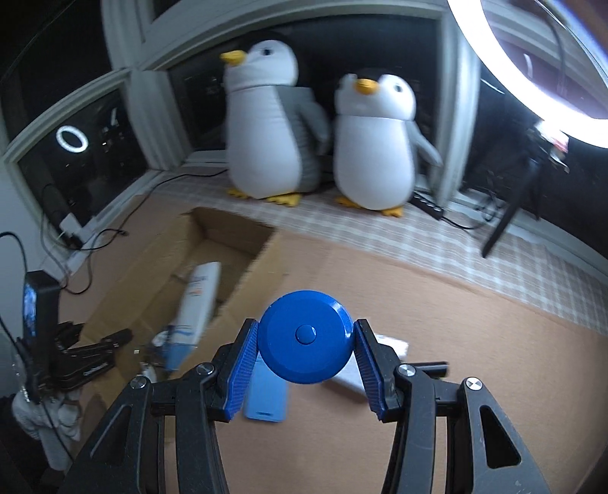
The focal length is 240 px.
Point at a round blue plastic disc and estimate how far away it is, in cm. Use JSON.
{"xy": [304, 333], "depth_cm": 10.4}
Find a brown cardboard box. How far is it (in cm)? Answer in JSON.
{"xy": [142, 302], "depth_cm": 26.7}
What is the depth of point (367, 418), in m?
0.172
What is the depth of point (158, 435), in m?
0.051
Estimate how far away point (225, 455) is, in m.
0.157
